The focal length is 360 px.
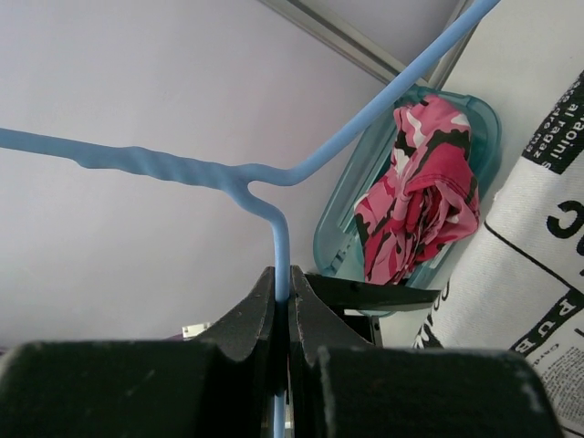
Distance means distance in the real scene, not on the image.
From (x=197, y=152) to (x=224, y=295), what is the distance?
32.1cm

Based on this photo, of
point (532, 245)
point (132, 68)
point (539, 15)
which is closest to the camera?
point (532, 245)

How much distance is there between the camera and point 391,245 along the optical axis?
54.3cm

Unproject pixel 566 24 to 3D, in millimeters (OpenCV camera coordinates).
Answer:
(390, -282, 504)

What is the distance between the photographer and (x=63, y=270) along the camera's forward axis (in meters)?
0.592

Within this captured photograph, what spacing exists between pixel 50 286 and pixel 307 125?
0.518 metres

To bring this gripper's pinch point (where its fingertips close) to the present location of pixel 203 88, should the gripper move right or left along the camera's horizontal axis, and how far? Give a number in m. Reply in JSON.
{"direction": "left", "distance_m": 0.127}

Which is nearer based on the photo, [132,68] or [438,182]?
[438,182]

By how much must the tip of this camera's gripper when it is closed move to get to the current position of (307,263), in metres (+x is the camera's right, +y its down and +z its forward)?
(0.038, 0.075, 0.680)

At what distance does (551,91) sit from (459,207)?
0.251 metres

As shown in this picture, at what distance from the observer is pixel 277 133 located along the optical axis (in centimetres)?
61.8

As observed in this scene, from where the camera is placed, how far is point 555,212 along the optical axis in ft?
0.439

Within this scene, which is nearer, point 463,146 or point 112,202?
point 463,146

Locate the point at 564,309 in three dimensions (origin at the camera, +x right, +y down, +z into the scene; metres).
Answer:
(0.108, 0.035, 0.140)

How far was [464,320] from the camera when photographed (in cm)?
15.5

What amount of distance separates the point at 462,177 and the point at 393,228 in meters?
0.102

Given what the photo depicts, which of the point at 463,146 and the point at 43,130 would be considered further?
the point at 43,130

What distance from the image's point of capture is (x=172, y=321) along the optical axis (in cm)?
73.7

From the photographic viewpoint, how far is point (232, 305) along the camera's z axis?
2.560 ft

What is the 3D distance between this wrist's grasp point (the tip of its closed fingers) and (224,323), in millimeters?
64

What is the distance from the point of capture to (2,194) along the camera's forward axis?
50.4 centimetres

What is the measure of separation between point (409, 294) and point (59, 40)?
50.4 centimetres

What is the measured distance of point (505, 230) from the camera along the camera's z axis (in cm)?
14.5

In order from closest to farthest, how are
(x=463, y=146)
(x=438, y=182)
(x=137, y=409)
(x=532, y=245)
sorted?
(x=137, y=409)
(x=532, y=245)
(x=438, y=182)
(x=463, y=146)

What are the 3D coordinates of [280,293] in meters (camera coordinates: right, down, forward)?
(-0.003, 0.022, 0.109)

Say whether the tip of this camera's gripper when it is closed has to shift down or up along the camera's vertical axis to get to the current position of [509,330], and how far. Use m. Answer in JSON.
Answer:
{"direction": "down", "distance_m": 0.025}

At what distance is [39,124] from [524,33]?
726mm
